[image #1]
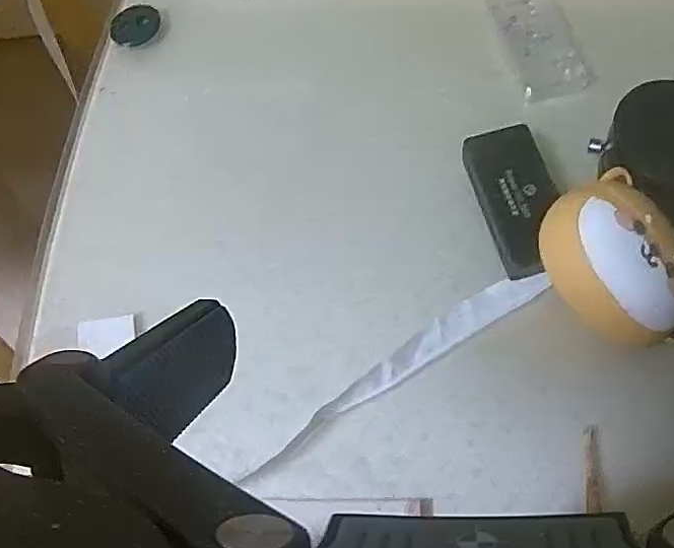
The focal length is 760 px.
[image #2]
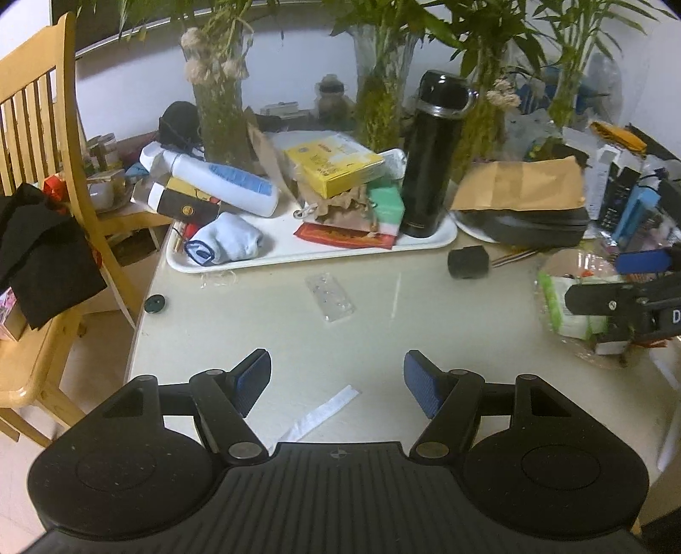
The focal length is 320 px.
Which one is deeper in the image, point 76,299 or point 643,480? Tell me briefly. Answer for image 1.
Comparing how far point 643,480 and point 76,299 are from the camera, the farther is point 76,299.
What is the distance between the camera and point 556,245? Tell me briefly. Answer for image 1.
Along the camera's viewing axis, point 556,245 is 27.6 centimetres out.
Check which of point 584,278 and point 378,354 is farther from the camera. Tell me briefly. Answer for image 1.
When point 584,278 and point 378,354 are compared by camera distance, the farther is point 378,354.
